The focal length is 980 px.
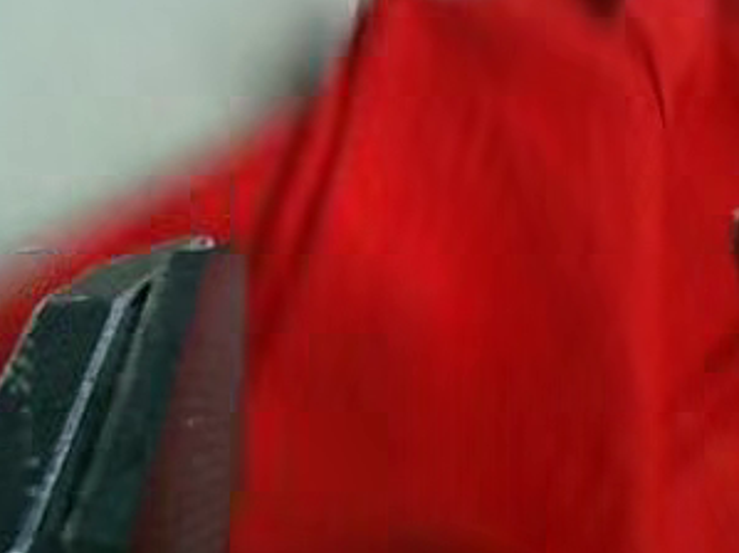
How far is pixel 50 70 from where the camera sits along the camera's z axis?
0.164 metres

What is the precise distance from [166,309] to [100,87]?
0.102 metres

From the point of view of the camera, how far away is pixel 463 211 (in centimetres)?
15.3

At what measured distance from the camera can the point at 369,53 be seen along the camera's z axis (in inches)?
6.78

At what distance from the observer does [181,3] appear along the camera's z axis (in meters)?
0.184

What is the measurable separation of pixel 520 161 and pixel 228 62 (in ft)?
0.183

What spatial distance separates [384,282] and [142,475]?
7.9 cm

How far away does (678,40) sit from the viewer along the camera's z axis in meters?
0.242

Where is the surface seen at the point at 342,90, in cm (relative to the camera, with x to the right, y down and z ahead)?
(-0.5, -3.2, 16.7)

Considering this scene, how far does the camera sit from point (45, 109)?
0.517ft

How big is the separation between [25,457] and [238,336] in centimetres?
3.4

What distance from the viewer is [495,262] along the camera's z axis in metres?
0.146

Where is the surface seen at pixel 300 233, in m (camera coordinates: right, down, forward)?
(-0.010, -0.006, 0.142)

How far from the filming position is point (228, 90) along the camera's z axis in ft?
0.555

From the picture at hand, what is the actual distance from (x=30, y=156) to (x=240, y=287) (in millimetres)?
72

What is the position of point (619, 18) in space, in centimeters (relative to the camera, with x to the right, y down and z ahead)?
(5.9, -6.1, 22.7)

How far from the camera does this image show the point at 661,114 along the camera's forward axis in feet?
0.670
